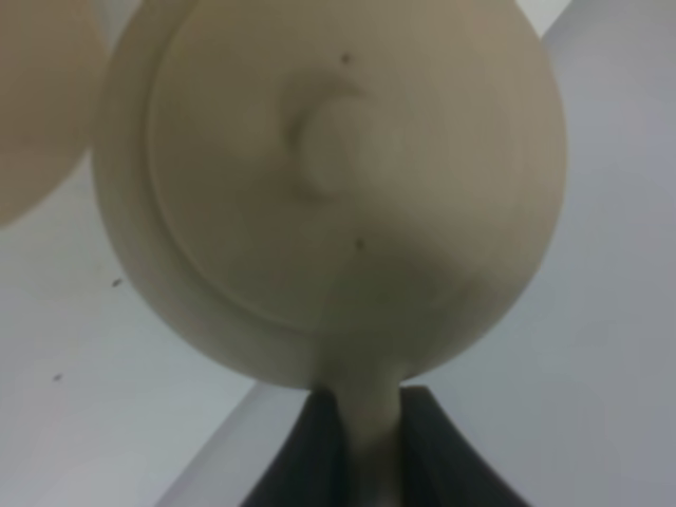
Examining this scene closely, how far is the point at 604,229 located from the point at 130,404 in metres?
0.365

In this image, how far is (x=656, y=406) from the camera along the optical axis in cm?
48.5

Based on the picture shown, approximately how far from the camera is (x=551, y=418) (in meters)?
0.515

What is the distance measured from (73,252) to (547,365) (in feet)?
1.257

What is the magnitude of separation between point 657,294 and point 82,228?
0.409m

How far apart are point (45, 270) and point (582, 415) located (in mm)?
411

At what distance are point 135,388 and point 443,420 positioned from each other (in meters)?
0.326

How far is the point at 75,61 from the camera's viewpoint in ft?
0.645

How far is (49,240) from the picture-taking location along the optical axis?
24.9 cm

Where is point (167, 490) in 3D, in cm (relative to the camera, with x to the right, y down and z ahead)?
(-15.7, 21.5, 59.0)

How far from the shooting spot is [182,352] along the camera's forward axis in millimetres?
398

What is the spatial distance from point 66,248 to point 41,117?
70mm

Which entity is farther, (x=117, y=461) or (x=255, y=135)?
(x=117, y=461)

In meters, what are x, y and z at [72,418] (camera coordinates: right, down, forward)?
(-0.152, 0.093, 0.368)

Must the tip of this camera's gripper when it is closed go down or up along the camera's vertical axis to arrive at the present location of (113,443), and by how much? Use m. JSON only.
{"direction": "down", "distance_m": 0.095}

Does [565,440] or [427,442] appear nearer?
[427,442]

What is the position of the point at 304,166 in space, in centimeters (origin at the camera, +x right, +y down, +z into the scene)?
(-0.8, -1.9, 14.2)

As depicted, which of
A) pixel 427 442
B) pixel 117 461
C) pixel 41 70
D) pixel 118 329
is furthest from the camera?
pixel 117 461

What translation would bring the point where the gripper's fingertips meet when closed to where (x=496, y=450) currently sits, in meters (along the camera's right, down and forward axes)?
(0.126, 0.131, 0.410)

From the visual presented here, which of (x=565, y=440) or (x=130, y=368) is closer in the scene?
(x=130, y=368)

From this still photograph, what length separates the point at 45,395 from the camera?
33.1cm

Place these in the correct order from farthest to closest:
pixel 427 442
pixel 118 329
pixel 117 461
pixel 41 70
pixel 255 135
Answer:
pixel 117 461 → pixel 118 329 → pixel 41 70 → pixel 255 135 → pixel 427 442

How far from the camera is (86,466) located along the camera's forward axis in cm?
42.8

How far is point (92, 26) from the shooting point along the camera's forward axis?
7.55 inches

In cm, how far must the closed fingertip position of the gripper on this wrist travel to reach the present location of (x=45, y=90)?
14.4

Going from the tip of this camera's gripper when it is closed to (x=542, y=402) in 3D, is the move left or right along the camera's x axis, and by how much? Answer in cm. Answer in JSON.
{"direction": "right", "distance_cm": 15.9}

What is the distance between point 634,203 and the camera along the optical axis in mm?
491
